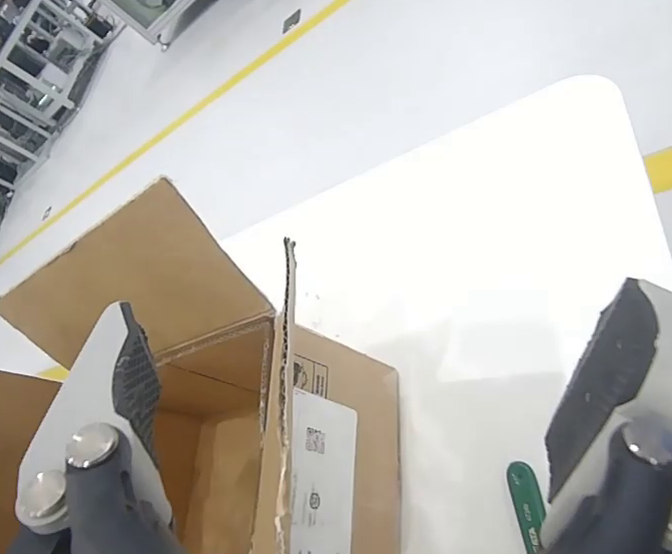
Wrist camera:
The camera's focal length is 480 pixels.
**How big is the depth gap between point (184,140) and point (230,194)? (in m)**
About 0.57 metres

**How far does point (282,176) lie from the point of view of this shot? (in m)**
About 1.90 metres

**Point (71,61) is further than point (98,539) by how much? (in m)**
About 4.59 metres

